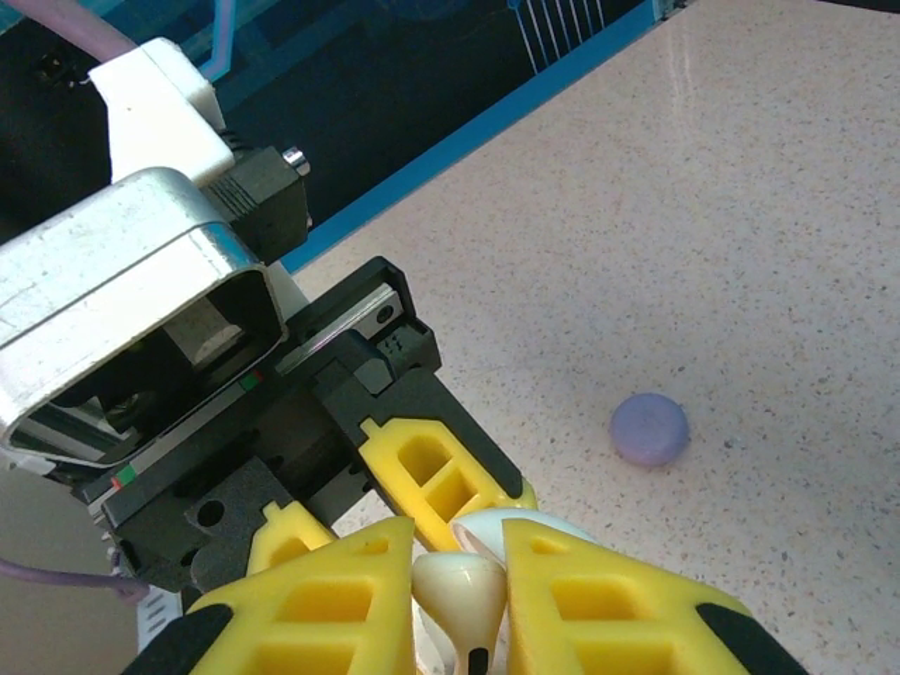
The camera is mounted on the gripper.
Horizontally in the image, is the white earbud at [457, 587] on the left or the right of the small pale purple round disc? left
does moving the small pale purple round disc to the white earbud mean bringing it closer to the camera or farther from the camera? closer
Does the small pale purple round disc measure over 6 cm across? no
